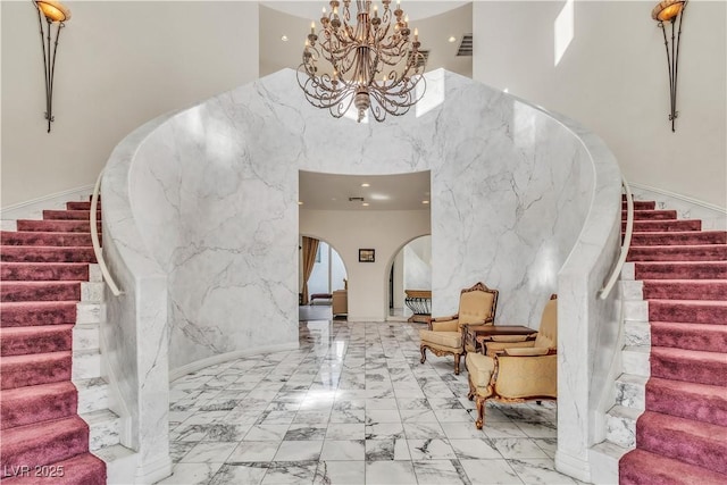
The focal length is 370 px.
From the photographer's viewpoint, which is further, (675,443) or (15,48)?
(15,48)

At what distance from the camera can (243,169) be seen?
6.30 metres

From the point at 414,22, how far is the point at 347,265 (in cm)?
652

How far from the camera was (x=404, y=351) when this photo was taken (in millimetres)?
6785

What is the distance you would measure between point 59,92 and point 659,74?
8878mm

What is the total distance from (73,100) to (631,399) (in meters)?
8.10

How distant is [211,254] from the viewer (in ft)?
19.0

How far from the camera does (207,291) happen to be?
224 inches

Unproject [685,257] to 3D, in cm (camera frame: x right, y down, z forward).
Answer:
(320, 15, 366)

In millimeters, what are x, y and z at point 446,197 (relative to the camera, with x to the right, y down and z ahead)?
(1554, -846, 6852)

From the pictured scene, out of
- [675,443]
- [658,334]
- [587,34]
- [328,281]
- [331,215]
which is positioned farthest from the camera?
[328,281]

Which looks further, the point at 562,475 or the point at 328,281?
the point at 328,281

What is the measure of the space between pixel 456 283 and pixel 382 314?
4.27m

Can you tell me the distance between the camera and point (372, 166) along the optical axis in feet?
23.7

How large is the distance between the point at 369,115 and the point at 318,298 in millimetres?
10558

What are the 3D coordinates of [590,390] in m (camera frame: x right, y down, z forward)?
(1.58, 1.03, 2.56)

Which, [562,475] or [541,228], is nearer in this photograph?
[562,475]

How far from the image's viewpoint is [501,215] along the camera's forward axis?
6.00 meters

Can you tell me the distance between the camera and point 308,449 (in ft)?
9.92

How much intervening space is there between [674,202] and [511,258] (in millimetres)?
2147

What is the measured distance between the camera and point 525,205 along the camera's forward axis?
555cm

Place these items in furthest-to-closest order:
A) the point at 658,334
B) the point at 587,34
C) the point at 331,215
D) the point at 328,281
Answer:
the point at 328,281, the point at 331,215, the point at 587,34, the point at 658,334

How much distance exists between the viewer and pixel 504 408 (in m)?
3.93
